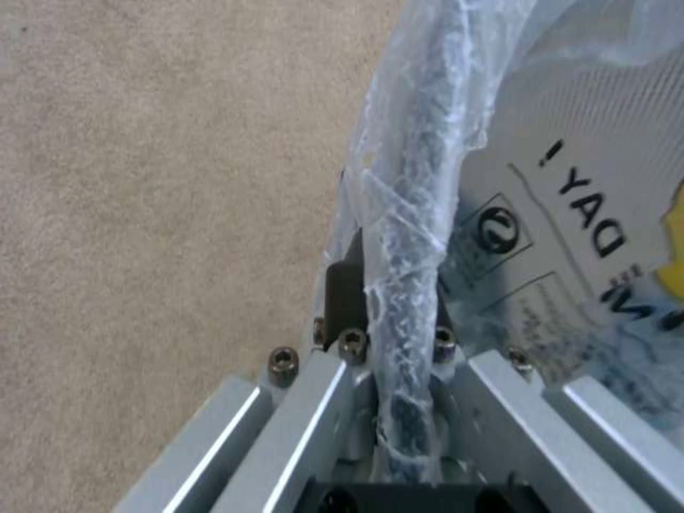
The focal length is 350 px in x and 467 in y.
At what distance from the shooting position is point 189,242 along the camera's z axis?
0.453 meters

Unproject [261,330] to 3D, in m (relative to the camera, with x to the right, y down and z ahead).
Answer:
(-0.104, 0.072, 0.457)

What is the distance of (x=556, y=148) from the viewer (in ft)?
0.674

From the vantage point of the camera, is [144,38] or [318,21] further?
[318,21]

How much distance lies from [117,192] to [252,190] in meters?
0.170

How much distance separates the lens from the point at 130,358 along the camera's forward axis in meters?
0.423

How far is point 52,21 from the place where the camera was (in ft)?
1.483

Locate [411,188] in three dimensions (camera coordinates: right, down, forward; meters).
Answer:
(0.022, -0.016, 0.106)

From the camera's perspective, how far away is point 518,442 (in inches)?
3.00

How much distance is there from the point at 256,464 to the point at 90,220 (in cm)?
47.5

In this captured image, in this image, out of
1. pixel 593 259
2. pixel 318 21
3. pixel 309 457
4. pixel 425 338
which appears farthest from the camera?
pixel 318 21

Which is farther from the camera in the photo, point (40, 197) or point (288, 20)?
point (288, 20)

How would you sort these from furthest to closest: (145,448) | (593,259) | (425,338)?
(145,448)
(593,259)
(425,338)

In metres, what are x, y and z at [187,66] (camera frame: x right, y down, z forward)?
(-0.214, -0.199, 0.480)

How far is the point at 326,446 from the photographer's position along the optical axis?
3.34 inches

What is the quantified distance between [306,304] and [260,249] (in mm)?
84

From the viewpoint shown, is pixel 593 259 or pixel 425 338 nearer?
pixel 425 338

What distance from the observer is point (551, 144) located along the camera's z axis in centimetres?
20.5

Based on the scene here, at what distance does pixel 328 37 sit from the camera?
20.78 inches

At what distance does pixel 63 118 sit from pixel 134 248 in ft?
0.511

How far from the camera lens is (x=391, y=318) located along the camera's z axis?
0.104 m

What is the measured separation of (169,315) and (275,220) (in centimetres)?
16.2

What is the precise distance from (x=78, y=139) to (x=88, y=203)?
6.6 cm
